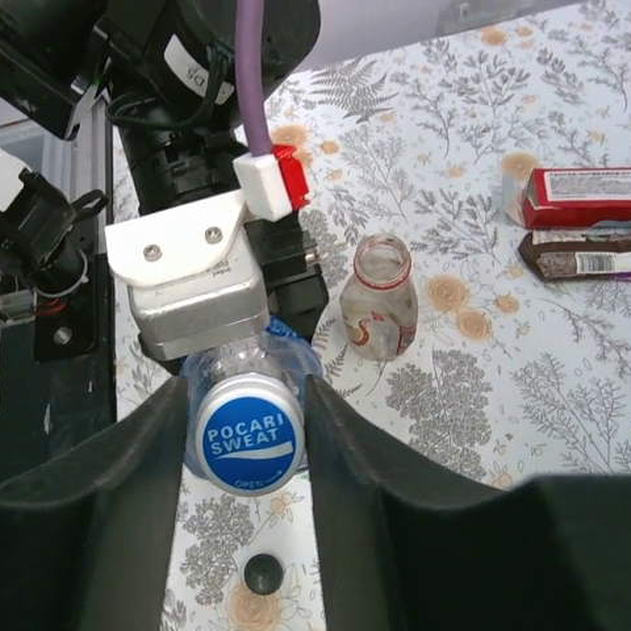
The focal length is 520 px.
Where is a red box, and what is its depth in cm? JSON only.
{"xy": [563, 197], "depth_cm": 48.0}
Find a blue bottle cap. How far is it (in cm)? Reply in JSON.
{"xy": [251, 437], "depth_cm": 13.1}
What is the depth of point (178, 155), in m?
0.23
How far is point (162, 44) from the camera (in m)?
0.19
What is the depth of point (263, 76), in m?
0.19
